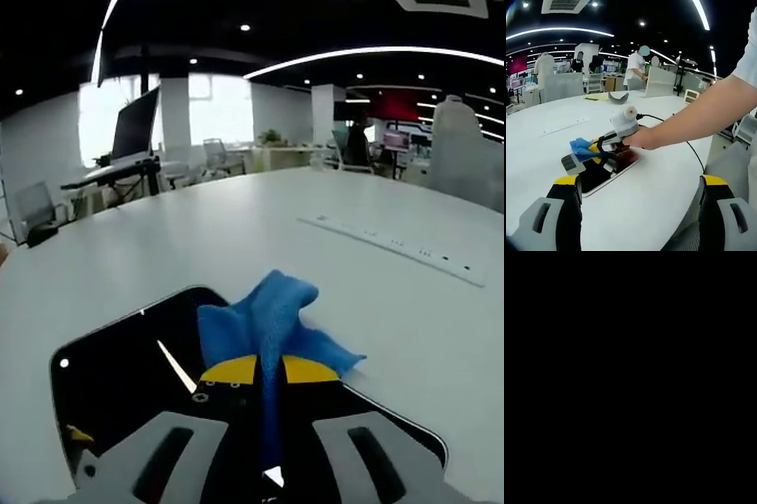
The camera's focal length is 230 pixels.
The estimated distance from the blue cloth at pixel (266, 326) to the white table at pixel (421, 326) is 12.7 cm.
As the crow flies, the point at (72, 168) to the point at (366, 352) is 464.3 cm.
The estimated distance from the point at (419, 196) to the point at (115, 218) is 79.2 cm.
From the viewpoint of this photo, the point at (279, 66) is 352.2 cm away.
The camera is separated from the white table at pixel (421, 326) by 14.0 cm.
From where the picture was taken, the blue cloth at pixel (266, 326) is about 12.3 cm away.
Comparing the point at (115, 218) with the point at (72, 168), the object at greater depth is the point at (72, 168).
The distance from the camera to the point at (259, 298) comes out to 14.8 cm.
